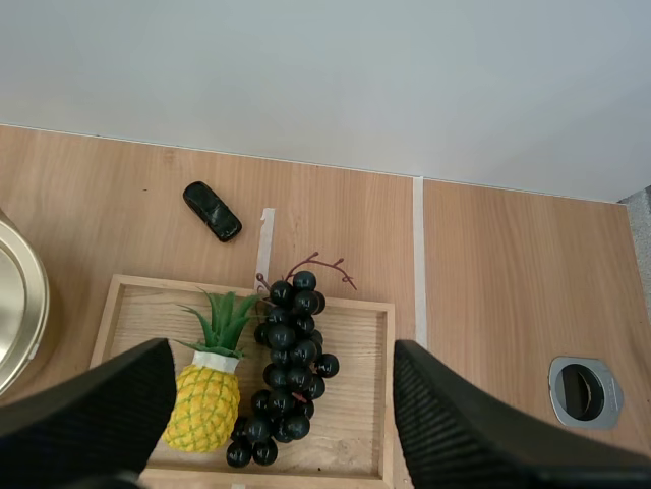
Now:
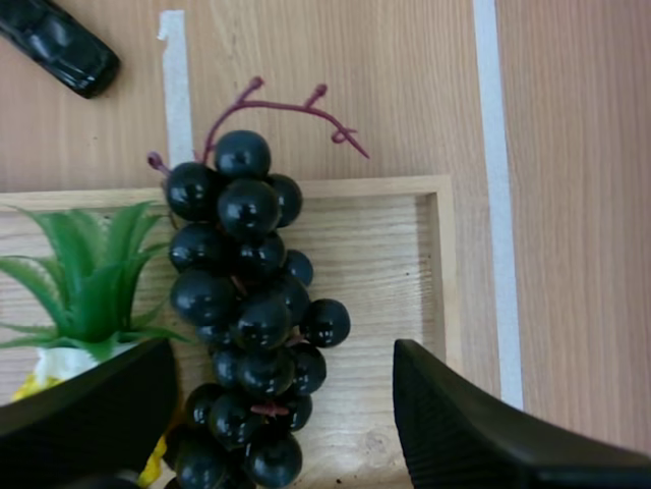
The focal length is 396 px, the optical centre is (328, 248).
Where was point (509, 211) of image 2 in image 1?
[425, 328]
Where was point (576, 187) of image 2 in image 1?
[461, 320]
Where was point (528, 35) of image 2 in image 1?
[439, 242]
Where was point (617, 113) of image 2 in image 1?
[482, 286]
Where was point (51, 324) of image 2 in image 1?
[179, 352]
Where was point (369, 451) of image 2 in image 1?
[339, 453]
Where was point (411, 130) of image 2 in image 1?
[378, 280]
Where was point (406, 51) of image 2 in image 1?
[379, 242]
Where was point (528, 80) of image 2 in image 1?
[438, 264]
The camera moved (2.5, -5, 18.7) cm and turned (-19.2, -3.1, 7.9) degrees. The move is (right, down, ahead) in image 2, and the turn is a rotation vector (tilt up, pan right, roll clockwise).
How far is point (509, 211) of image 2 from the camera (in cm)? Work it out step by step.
Same point in image 1: (425, 328)
Lens distortion: small
With the camera's turn undone = (425, 328) rotated by (19.2, 3.1, -7.9) degrees = (449, 179)
Disparity in x = 449 − 509 = -60 px
Pixels from centre = 449 − 328 = 121 px
Depth = (focal length × move right − pixels from centre × move ahead) ÷ disparity = (396 × 2.5 − 121 × 18.7) ÷ (-60) = (990 − 2262.7) ÷ (-60) = -1272.7 ÷ (-60) = 21.2 cm
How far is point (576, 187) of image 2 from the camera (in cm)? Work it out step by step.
Same point in image 1: (461, 320)
Lens distortion: small
With the camera's turn undone = (461, 320) rotated by (19.2, 3.1, -7.9) degrees = (486, 165)
Disparity in x = 486 − 576 = -90 px
Pixels from centre = 486 − 328 = 158 px
Depth = (focal length × move right − pixels from centre × move ahead) ÷ disparity = (396 × 2.5 − 158 × 18.7) ÷ (-90) = (990 − 2954.6) ÷ (-90) = -1964.6 ÷ (-90) = 21.8 cm
